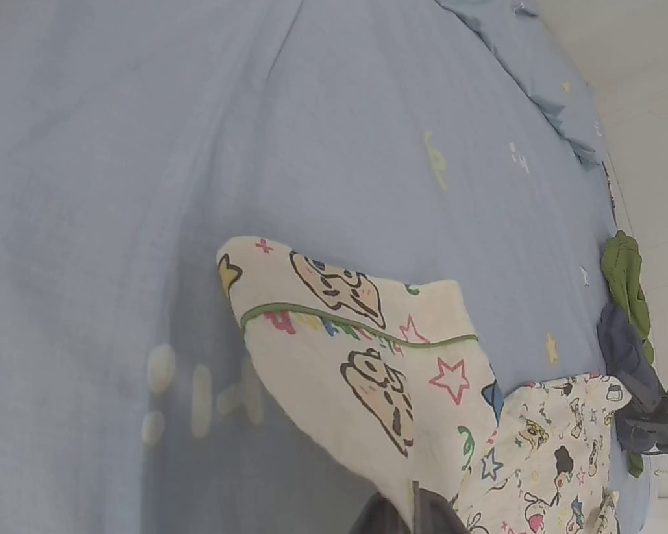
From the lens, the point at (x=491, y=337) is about 23.4 cm away.
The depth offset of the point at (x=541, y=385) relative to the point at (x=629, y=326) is -17.1 cm.
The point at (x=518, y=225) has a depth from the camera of 32.2 cm.
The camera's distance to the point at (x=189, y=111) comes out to 14.8 cm.
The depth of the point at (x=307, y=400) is 8.2 cm.
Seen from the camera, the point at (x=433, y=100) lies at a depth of 28.7 cm.
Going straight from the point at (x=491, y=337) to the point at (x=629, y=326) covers 42.1 cm.
